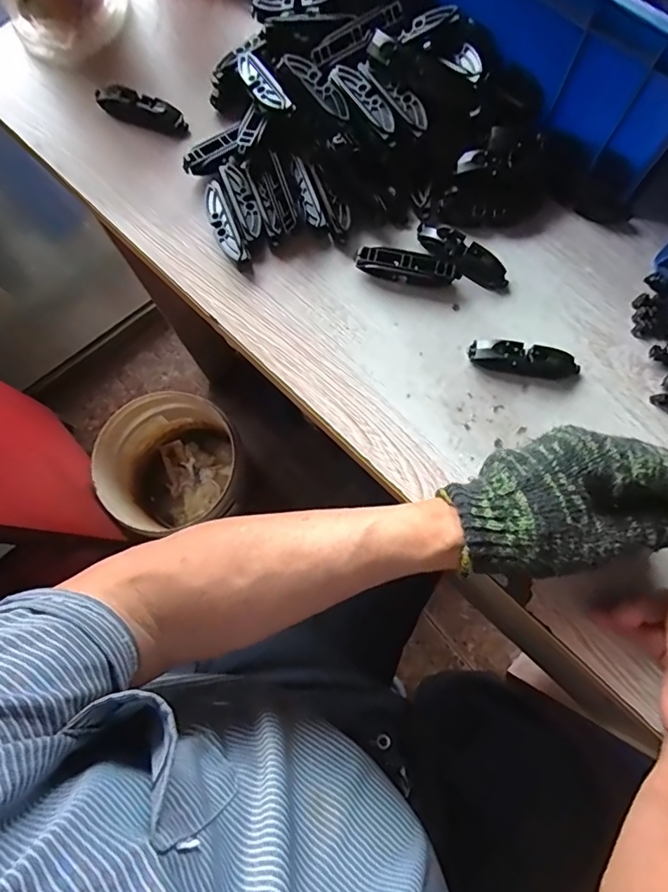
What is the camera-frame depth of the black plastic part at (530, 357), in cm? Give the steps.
Opposite edges: (468, 350), (580, 369)
Physical span across the view ≈ 8.5 cm
Span in pixels = √((580 - 468)² + (369 - 350)²) = 114 px
Focal length ≈ 500 px
Distance from the camera = focal length · physical span / span in pixels = 500 · 8.5 / 114 = 37.3 cm
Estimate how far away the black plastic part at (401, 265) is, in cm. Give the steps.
Opposite edges: (356, 258), (460, 277)
Physical span across the view ≈ 8.3 cm
Span in pixels = √((460 - 356)² + (277 - 258)²) = 106 px
Distance from the camera = focal length · physical span / span in pixels = 500 · 8.3 / 106 = 39.2 cm
